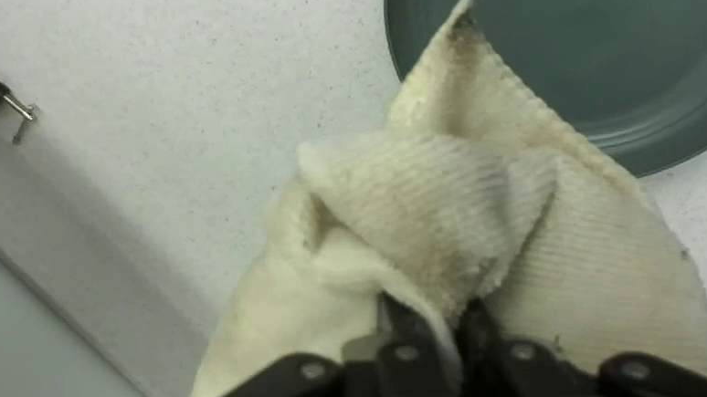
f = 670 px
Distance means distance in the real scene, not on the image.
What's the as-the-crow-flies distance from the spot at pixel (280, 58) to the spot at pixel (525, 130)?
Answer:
38.9 cm
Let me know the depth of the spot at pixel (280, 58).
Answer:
54.0 cm
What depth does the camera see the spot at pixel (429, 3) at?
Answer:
48.0 cm
